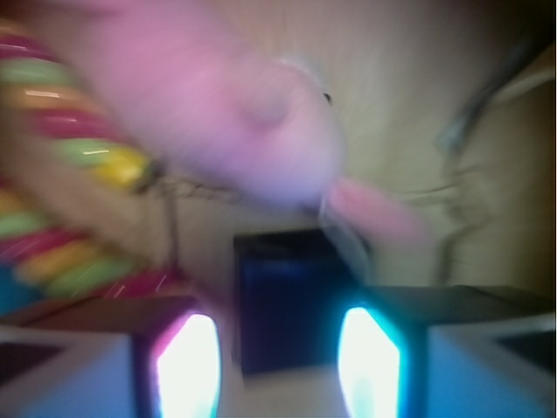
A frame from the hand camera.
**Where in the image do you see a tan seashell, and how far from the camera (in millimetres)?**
Can't see any tan seashell

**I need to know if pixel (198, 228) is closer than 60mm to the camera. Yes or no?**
No

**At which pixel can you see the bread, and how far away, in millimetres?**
Bread not found

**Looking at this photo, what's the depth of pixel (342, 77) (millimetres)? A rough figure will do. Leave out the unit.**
90

